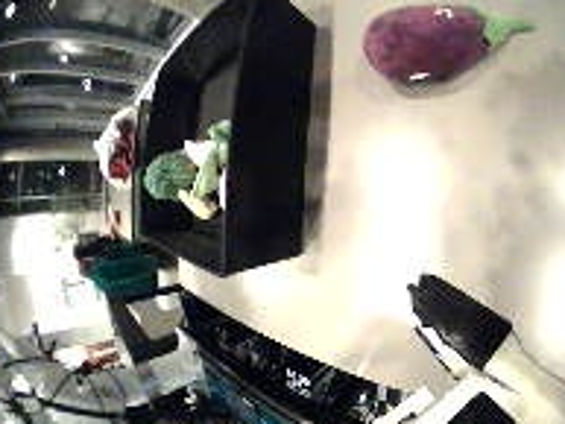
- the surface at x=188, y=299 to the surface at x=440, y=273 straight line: 1593 mm.
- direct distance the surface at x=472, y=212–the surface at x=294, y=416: 408 mm.
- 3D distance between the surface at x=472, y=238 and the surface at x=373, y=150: 156 mm.
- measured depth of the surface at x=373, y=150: 254 mm.
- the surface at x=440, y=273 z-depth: 195 mm.
